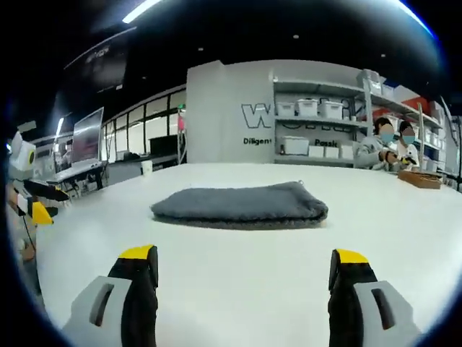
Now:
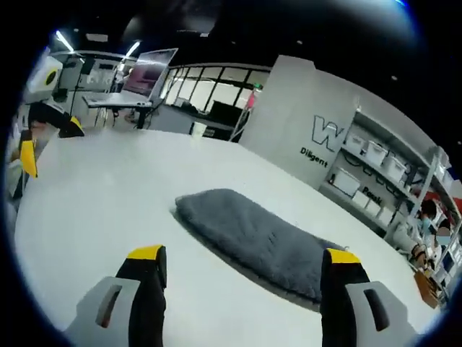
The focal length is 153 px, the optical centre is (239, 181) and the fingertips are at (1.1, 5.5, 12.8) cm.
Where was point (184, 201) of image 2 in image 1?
[156, 205]
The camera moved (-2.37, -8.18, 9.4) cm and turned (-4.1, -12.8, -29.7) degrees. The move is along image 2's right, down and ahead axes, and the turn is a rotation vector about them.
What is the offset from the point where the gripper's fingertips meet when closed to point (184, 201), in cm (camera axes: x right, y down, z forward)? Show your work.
In image 1: (156, 205)
Lens distortion: too large to triangulate
Depth by eye ≈ 24.0 cm
Right of the camera ≈ -9.2 cm
Down from the camera ≈ 3.4 cm
From the fingertips = (right, down, depth) - fingertips = (-9.2, 3.4, 24.0) - (1.1, 5.5, 12.8) = (-10.3, -2.1, 11.2) cm
Would the fingertips close on that exact spot? no
